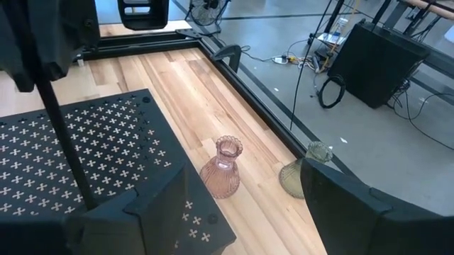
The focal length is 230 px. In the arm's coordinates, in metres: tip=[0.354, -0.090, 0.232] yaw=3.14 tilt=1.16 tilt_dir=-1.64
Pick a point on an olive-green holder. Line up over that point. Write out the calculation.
Olive-green holder: pixel (291, 180)
Going straight down, the gripper lands at: (215, 247)
Offset right in the image ~ 0.142 m
Offset up in the image ~ 0.152 m
Image right, in the arm's axes = (cos(yaw), sin(yaw)) = (cos(3.14), sin(3.14)) = (-1.000, 0.002)
Image up, in the arm's axes = (-sin(yaw), cos(yaw)) = (-0.002, -1.000)
Move = offset right * image right + offset up * image up = 0.142 * (-1.000, 0.002) + 0.152 * (-0.002, -1.000) = (-0.142, -0.152) m
Target = tip + move = (0.354, -0.090) + (-0.142, -0.152) = (0.212, -0.242) m
Length of the move = sqrt((-0.142)**2 + (-0.152)**2) = 0.208 m
Lined up before moving (within 0.02 m)? 0.208 >= 0.02, so no
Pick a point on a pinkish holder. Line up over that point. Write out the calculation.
Pinkish holder: pixel (221, 170)
Going straight down, the gripper lands at: (215, 247)
Offset right in the image ~ 0.018 m
Offset up in the image ~ 0.141 m
Image right, in the arm's axes = (cos(yaw), sin(yaw)) = (cos(3.14), sin(3.14)) = (-1.000, 0.002)
Image up, in the arm's axes = (-sin(yaw), cos(yaw)) = (-0.002, -1.000)
Move = offset right * image right + offset up * image up = 0.018 * (-1.000, 0.002) + 0.141 * (-0.002, -1.000) = (-0.018, -0.141) m
Target = tip + move = (0.354, -0.090) + (-0.018, -0.141) = (0.336, -0.231) m
Length of the move = sqrt((-0.018)**2 + (-0.141)**2) = 0.142 m
Lined up before moving (within 0.02 m)? 0.142 >= 0.02, so no
